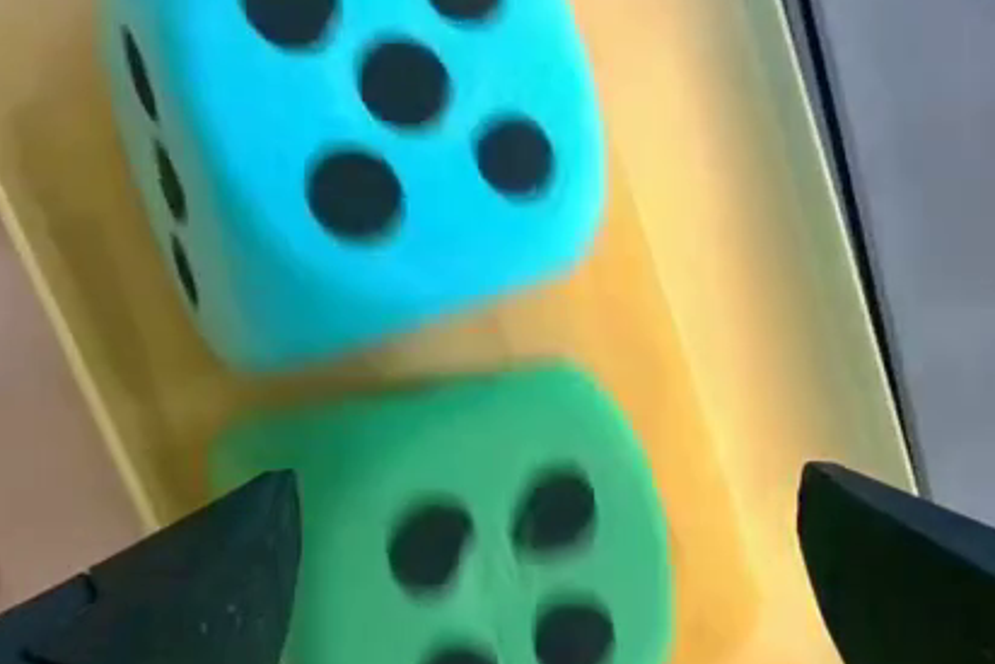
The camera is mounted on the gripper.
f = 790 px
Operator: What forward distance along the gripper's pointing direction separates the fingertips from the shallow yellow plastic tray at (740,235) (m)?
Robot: 0.187 meters
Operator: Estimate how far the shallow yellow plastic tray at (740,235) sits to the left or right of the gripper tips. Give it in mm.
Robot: right: 79 millimeters
